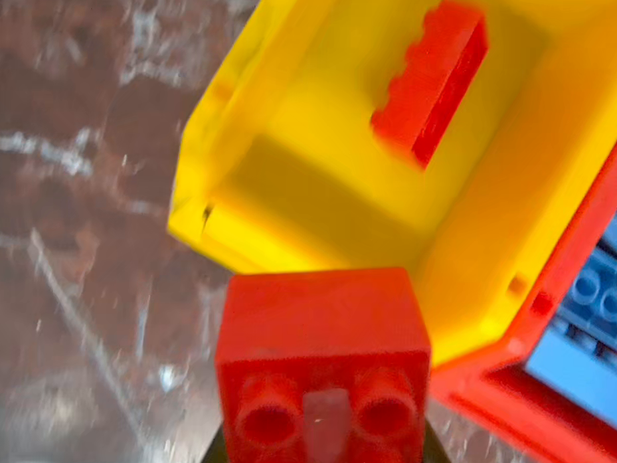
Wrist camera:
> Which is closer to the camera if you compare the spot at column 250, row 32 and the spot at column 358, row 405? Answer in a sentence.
In the comparison between the spot at column 250, row 32 and the spot at column 358, row 405, the closer to the camera is the spot at column 358, row 405.
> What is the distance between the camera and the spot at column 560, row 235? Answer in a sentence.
In this image, the depth of the spot at column 560, row 235 is roughly 14.8 centimetres.
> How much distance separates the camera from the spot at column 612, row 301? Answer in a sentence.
The depth of the spot at column 612, row 301 is 21.0 centimetres.
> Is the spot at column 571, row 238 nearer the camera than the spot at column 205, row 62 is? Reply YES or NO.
YES.
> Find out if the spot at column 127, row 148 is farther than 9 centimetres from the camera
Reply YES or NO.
YES.
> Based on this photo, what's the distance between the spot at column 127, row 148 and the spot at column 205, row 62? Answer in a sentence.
From the spot at column 127, row 148 to the spot at column 205, row 62 it is 5.4 centimetres.
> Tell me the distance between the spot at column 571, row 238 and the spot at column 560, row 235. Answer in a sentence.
Measured in 3D, the distance from the spot at column 571, row 238 to the spot at column 560, row 235 is 0.4 centimetres.
